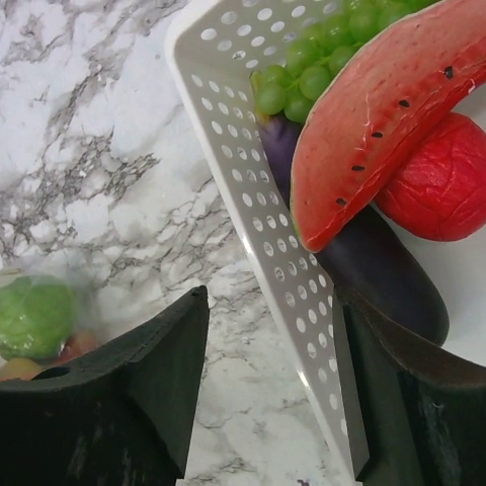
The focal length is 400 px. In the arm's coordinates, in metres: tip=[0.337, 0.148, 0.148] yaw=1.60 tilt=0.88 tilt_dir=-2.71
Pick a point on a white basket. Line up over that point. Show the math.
White basket: at (220, 39)
Going straight down, the gripper lands at: (341, 268)
Offset right in the image ≈ -0.065 m
Offset up in the image ≈ 0.131 m
Image right, in the arm's axes = (cos(yaw), sin(yaw)) = (cos(1.60), sin(1.60)) = (-0.029, 1.000)
Image up, in the arm's axes = (-sin(yaw), cos(yaw)) = (-1.000, -0.029)
Move = offset right · image right + offset up · image up = -0.065 · (-0.029, 1.000) + 0.131 · (-1.000, -0.029) = (-0.129, -0.069) m
Target = tip + move = (0.337, 0.148) + (-0.129, -0.069) = (0.208, 0.079) m
Distance to move = √((-0.129)² + (-0.069)²) = 0.146 m
Already lined up (within 0.02 m)? 0.146 ≥ 0.02, so no
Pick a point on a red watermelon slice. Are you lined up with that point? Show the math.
Red watermelon slice: at (407, 78)
Going straight down, the gripper lands at: (341, 268)
Offset right in the image ≈ 0.040 m
Offset up in the image ≈ 0.092 m
Image right, in the arm's axes = (cos(yaw), sin(yaw)) = (cos(1.60), sin(1.60)) = (-0.029, 1.000)
Image up, in the arm's axes = (-sin(yaw), cos(yaw)) = (-1.000, -0.029)
Move = offset right · image right + offset up · image up = 0.040 · (-0.029, 1.000) + 0.092 · (-1.000, -0.029) = (-0.093, 0.037) m
Target = tip + move = (0.337, 0.148) + (-0.093, 0.037) = (0.244, 0.185) m
Distance to move = √((-0.093)² + 0.037²) = 0.100 m
Lined up (within 0.02 m)? 0.100 ≥ 0.02, so no
